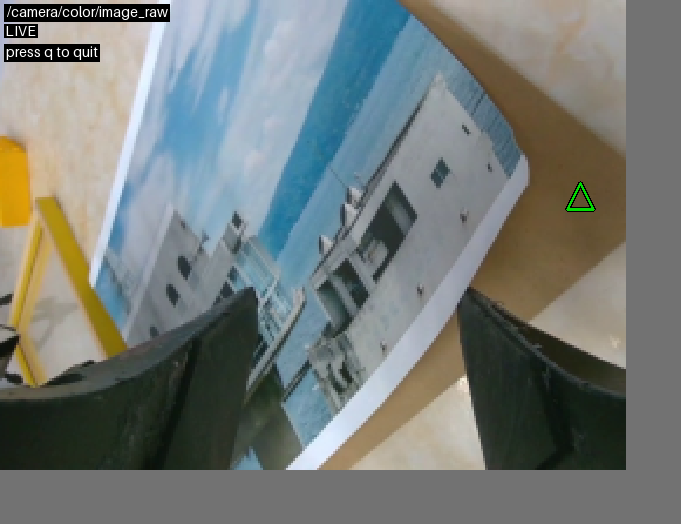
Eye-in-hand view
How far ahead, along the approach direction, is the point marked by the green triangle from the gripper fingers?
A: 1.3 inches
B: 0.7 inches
A

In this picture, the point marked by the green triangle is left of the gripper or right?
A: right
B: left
A

